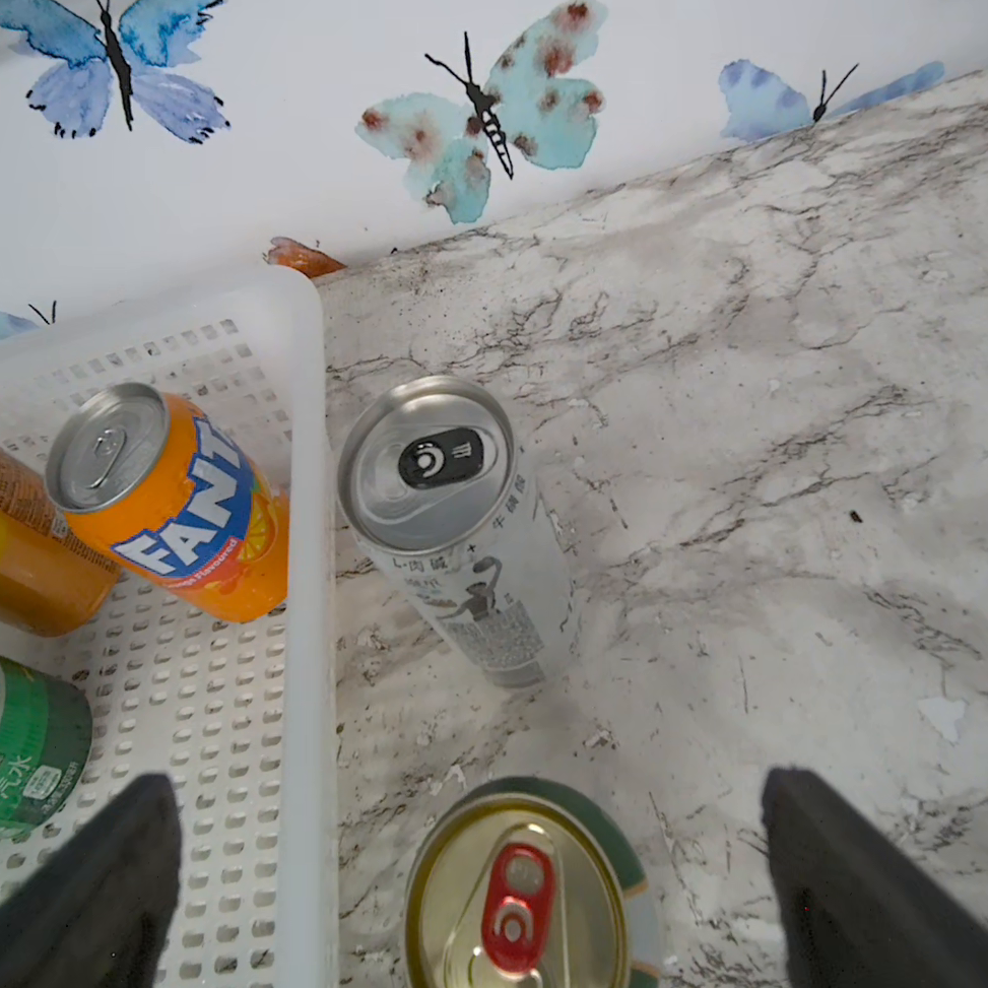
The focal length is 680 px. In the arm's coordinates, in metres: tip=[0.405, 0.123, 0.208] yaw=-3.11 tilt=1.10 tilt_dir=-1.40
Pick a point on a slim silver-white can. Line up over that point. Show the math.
Slim silver-white can: at (456, 521)
Going straight down, the gripper lands at: (550, 874)
Error right in the image ≈ -0.015 m
Error up in the image ≈ 0.074 m
Image right, in the arm's axes = (cos(yaw), sin(yaw)) = (cos(-3.11), sin(-3.11)) = (-1.000, -0.032)
Image up, in the arm's axes = (-sin(yaw), cos(yaw)) = (0.032, -1.000)
Move = error right · image right + error up · image up = -0.015 · (-1.000, -0.032) + 0.074 · (0.032, -1.000) = (0.017, -0.074) m
Target = tip + move = (0.405, 0.123) + (0.017, -0.074) = (0.422, 0.049) m
Distance to move = √(0.017² + (-0.074)²) = 0.076 m
Lined up already (within 0.02 m)? 0.076 ≥ 0.02, so no
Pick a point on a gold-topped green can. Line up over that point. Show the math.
Gold-topped green can: at (518, 911)
Going straight down, the gripper lands at: (550, 874)
Error right in the image ≈ -0.008 m
Error up in the image ≈ -0.008 m
Image right, in the arm's axes = (cos(yaw), sin(yaw)) = (cos(-3.11), sin(-3.11)) = (-1.000, -0.032)
Image up, in the arm's axes = (-sin(yaw), cos(yaw)) = (0.032, -1.000)
Move = error right · image right + error up · image up = -0.008 · (-1.000, -0.032) + (-0.008) · (0.032, -1.000) = (0.008, 0.008) m
Target = tip + move = (0.405, 0.123) + (0.008, 0.008) = (0.413, 0.131) m
Distance to move = √(0.008² + 0.008²) = 0.011 m
Lined up already (within 0.02 m)? 0.011 < 0.02, so yes
